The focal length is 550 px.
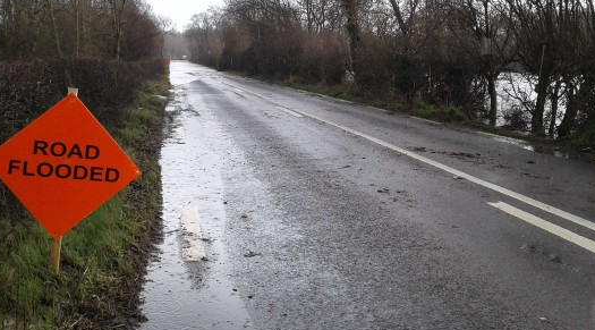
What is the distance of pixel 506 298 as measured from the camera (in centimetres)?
386

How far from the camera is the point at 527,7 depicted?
1341 cm

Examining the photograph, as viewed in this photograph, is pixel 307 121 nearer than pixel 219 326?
No

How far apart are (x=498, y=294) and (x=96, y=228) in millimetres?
3400

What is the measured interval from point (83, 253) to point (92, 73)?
21.1 feet

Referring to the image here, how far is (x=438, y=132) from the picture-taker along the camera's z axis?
12537 millimetres

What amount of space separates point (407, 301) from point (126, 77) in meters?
11.7

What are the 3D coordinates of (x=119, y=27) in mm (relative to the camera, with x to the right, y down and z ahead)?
(-9639, -7429, 29581)

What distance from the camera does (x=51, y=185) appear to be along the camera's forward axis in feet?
12.4

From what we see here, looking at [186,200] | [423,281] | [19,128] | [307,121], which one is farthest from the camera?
[307,121]

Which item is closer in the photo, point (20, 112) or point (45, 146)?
point (45, 146)

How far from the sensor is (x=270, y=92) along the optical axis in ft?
88.2

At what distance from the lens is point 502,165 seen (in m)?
8.64

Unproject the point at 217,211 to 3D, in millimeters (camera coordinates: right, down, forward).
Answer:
(-898, 518, 6130)

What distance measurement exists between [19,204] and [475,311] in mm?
3832

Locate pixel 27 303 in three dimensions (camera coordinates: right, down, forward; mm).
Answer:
(-1663, 852, 3393)

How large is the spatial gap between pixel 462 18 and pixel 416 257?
44.6ft

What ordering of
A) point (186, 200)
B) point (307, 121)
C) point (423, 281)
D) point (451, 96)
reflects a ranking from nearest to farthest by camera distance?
point (423, 281)
point (186, 200)
point (307, 121)
point (451, 96)

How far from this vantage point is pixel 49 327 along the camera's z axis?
10.4 ft

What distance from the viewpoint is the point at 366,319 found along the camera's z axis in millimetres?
3588

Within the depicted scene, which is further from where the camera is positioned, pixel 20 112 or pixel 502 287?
pixel 20 112

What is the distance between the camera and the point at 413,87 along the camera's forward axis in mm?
18433

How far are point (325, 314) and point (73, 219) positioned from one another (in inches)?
73.5
